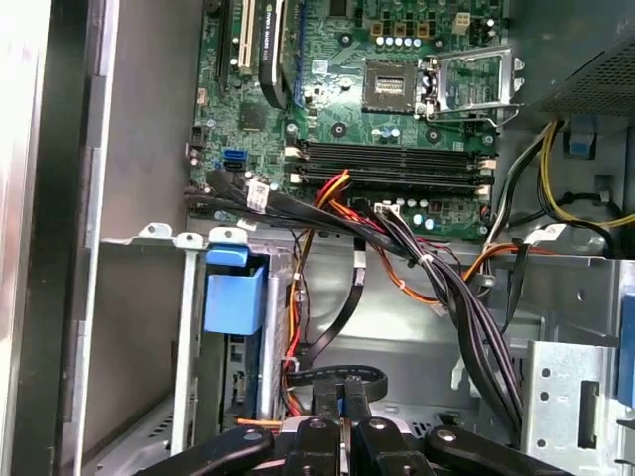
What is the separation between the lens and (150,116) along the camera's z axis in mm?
254

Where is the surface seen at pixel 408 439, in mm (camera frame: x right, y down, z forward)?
(26, 55, 109)

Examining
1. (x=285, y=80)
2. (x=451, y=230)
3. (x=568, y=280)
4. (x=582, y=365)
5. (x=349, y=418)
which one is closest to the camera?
(x=349, y=418)

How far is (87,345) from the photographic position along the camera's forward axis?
17.0 cm

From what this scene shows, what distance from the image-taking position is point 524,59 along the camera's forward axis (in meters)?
0.28

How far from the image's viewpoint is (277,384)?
21.0 centimetres

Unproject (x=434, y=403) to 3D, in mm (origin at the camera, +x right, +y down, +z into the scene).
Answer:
(98, 134, 326)

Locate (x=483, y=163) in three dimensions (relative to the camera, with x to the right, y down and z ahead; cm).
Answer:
(12.6, -5.9, 29.3)

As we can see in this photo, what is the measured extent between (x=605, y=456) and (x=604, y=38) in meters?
0.20

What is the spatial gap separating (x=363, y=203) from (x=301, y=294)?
3.07 inches

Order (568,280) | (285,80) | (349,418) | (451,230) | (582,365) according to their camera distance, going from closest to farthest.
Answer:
1. (349,418)
2. (582,365)
3. (568,280)
4. (285,80)
5. (451,230)

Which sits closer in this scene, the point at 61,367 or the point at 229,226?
the point at 61,367

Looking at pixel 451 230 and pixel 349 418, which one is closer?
pixel 349 418

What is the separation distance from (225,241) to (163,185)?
0.426ft

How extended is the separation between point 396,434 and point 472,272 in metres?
0.21

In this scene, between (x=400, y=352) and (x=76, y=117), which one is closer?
(x=76, y=117)

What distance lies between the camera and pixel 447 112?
1.001 feet

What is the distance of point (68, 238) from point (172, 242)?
0.04m

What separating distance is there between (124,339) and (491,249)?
25.5 cm

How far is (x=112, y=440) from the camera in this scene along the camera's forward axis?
0.22 meters

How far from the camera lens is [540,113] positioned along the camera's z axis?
284 mm

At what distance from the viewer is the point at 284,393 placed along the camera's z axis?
0.766ft

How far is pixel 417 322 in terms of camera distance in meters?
0.33
